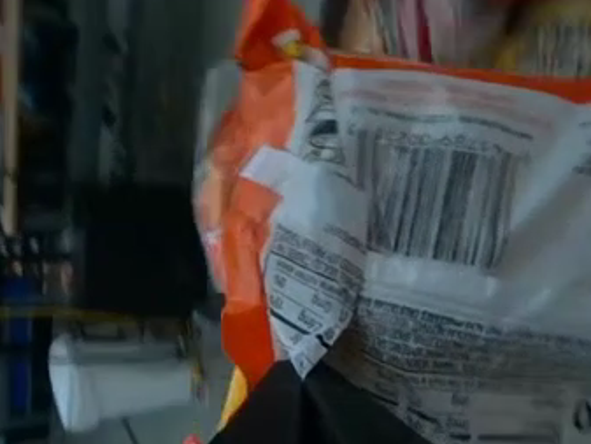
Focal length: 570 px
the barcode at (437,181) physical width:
27mm
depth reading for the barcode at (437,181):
104mm
